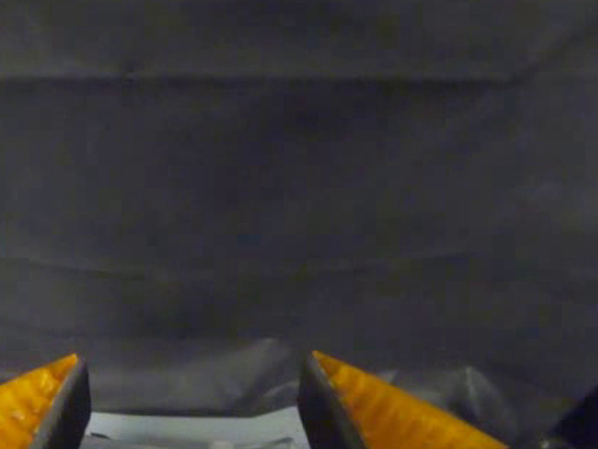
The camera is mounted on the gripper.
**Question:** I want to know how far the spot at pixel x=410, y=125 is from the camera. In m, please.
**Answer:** 0.362 meters

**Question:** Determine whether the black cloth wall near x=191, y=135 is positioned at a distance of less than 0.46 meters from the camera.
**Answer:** Yes

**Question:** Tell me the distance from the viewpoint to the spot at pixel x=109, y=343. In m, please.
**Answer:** 0.558 meters

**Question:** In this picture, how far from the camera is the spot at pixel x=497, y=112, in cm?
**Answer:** 36.4 centimeters

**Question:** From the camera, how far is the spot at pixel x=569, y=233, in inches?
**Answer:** 20.0 inches

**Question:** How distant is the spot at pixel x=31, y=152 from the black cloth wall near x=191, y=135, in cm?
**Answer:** 14.0 centimeters

